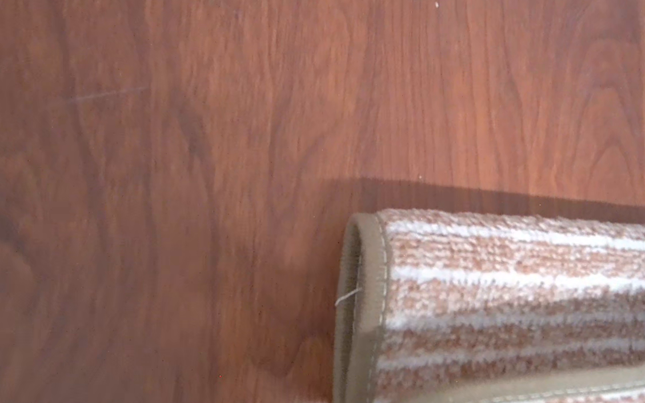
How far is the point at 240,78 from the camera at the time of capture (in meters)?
0.132

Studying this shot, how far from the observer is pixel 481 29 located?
0.487 ft

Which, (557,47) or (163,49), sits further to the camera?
(557,47)

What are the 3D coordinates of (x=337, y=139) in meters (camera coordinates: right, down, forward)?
(0.006, -0.020, 0.135)

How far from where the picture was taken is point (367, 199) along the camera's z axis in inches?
5.31

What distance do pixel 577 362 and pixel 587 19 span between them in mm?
140

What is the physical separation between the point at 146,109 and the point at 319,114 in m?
0.052

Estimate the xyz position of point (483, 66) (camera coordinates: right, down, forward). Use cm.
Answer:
(6.6, -5.2, 14.7)

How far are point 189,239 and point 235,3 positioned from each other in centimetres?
7.3

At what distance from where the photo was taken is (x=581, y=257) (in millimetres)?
125

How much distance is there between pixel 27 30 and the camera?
0.125 m

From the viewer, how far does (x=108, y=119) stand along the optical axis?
0.412ft

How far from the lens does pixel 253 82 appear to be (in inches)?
5.23

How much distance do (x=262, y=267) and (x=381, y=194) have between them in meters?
0.046

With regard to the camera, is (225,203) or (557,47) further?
(557,47)

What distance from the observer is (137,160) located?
126mm

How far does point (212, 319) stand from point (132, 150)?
53mm

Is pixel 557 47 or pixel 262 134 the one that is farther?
pixel 557 47

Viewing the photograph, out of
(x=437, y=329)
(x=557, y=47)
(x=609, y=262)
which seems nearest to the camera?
(x=437, y=329)

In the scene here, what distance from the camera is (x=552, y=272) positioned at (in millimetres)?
121

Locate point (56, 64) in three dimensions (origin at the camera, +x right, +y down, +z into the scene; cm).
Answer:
(-7.4, -3.7, 12.5)

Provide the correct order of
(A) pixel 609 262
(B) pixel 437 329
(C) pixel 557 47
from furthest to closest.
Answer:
(C) pixel 557 47 > (A) pixel 609 262 > (B) pixel 437 329

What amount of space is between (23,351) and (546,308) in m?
0.154
